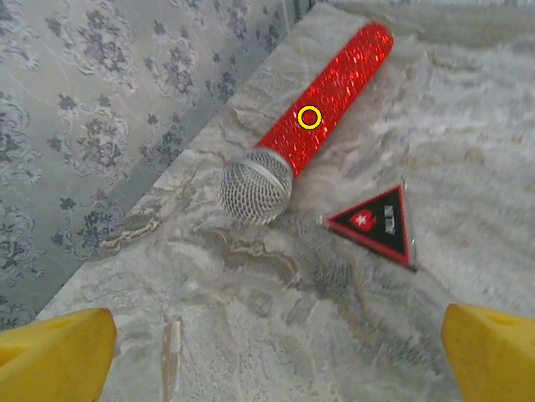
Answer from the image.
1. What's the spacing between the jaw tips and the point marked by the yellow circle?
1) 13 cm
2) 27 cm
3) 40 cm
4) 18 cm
4
